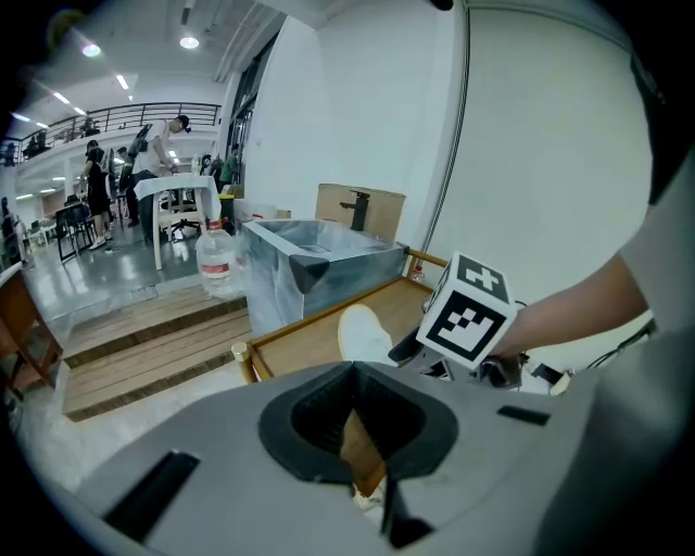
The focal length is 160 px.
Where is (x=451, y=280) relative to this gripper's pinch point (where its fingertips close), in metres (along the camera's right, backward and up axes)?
(0.073, -0.007, 0.051)

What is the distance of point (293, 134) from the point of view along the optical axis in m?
1.063

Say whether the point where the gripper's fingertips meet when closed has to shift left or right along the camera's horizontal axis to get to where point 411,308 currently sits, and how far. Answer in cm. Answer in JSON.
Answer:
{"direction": "right", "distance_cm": 19.7}

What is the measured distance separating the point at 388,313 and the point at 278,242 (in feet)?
1.205

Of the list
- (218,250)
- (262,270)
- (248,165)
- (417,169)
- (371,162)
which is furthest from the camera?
(248,165)

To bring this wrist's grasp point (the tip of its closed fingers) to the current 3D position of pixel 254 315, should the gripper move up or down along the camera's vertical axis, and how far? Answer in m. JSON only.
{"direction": "down", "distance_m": 0.130}

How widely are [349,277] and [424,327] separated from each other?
11.95 inches

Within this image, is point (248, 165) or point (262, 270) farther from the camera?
point (248, 165)

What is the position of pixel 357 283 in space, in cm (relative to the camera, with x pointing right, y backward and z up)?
(2.8, -47.8, -1.9)

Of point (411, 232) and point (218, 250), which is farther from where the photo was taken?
point (218, 250)

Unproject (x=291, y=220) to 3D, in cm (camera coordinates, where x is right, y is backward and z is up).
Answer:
(-26.9, -72.6, 26.9)

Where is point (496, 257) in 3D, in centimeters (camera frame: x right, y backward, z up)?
(68.6, -60.0, 9.2)

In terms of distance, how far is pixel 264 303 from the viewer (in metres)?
0.548

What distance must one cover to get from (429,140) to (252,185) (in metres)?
2.107

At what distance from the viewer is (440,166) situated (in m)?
0.587

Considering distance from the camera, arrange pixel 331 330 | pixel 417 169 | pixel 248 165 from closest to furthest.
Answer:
pixel 331 330
pixel 417 169
pixel 248 165

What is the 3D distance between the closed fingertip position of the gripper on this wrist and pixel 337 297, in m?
0.320

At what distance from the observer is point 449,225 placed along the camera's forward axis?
28.13 inches

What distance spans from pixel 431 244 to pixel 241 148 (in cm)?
433.1

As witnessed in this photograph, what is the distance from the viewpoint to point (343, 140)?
794 millimetres

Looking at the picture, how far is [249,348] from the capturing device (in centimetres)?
25.7

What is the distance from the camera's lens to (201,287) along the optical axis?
41.37 inches

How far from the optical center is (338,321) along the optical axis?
400 mm

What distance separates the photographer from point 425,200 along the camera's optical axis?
613 millimetres

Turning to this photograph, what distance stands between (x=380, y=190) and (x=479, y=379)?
2.640 ft

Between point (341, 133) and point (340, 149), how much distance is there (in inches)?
4.27

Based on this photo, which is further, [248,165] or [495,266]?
[248,165]
